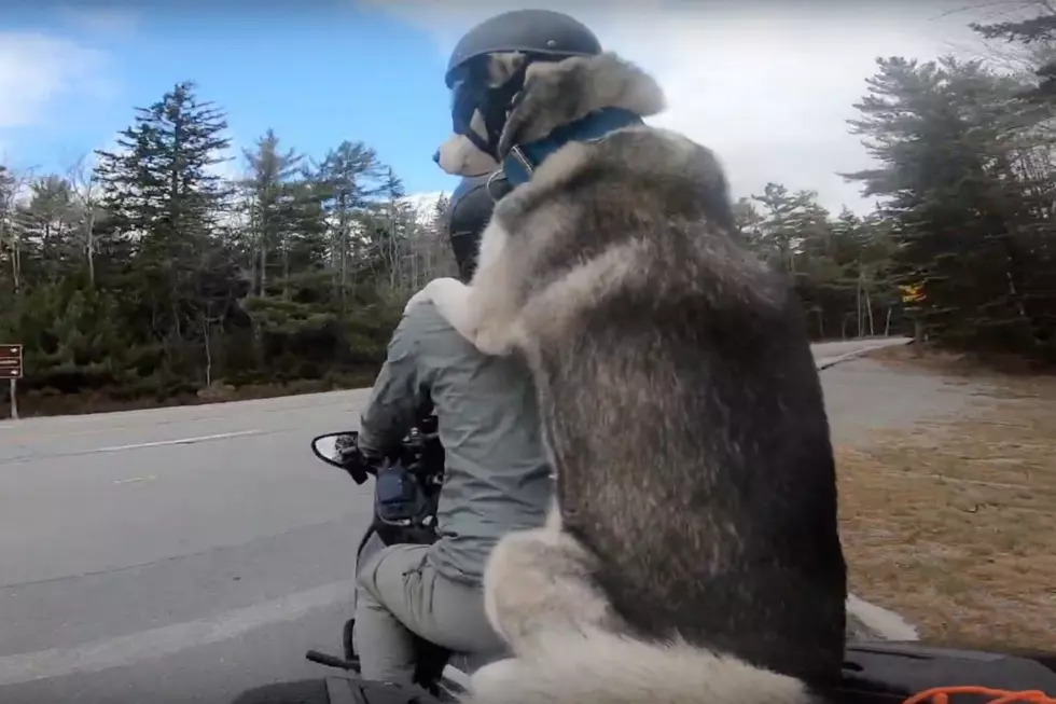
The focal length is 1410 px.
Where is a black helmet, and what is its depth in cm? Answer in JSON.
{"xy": [524, 38], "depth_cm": 203.1}
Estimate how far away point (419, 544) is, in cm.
215.7
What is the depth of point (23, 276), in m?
2.172
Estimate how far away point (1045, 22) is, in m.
2.211
